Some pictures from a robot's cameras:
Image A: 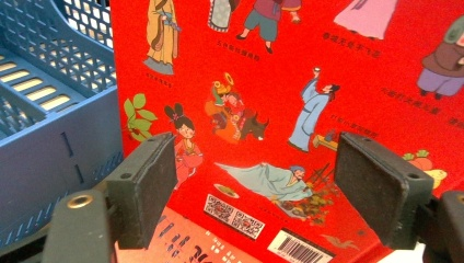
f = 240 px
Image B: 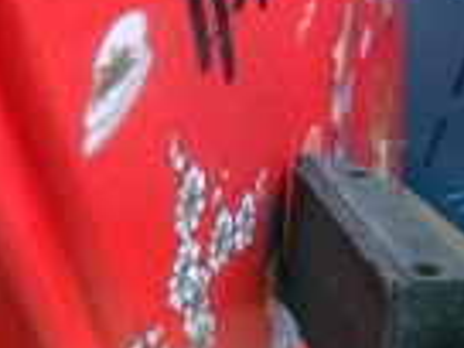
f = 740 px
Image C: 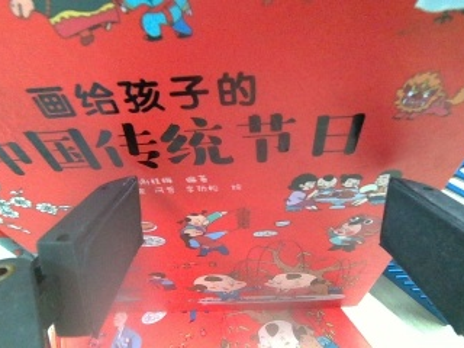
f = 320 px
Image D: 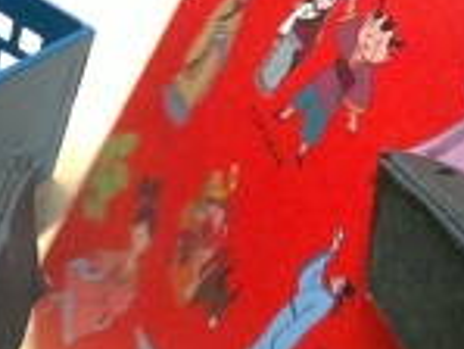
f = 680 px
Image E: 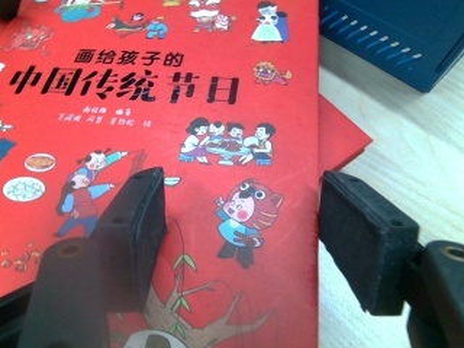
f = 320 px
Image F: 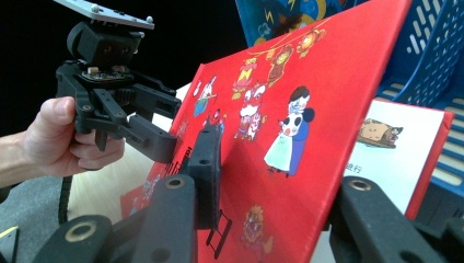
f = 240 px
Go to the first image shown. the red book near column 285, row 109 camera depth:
11.1 centimetres.
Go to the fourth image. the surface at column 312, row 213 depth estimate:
15.3 centimetres.
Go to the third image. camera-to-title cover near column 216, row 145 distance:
9.5 centimetres.
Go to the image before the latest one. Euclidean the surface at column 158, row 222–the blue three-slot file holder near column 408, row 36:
15.7 centimetres.
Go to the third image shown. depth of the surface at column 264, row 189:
9.6 centimetres.
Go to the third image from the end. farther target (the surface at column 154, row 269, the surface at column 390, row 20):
The surface at column 154, row 269.
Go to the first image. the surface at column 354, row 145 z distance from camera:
8.1 centimetres.
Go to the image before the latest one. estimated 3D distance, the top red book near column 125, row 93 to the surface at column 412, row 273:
11.5 centimetres.
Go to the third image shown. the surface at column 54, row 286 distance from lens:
6.0 centimetres.
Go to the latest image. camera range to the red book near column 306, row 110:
7.4 centimetres.
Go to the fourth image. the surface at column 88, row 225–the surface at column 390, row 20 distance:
12.6 centimetres.
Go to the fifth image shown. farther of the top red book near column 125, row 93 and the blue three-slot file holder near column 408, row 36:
The blue three-slot file holder.
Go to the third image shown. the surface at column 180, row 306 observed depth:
20.2 centimetres.
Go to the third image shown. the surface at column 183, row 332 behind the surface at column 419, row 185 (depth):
11.7 centimetres.
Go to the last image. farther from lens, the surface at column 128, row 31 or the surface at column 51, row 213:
The surface at column 51, row 213.
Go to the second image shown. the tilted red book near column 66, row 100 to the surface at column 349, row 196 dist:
4.3 centimetres.
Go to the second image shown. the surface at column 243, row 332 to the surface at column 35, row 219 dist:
3.9 centimetres.
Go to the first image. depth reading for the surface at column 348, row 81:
9.4 centimetres.
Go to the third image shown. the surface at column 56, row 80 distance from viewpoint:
6.6 centimetres.
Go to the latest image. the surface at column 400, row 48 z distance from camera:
36.6 centimetres.
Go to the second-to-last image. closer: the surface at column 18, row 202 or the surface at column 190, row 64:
The surface at column 18, row 202.
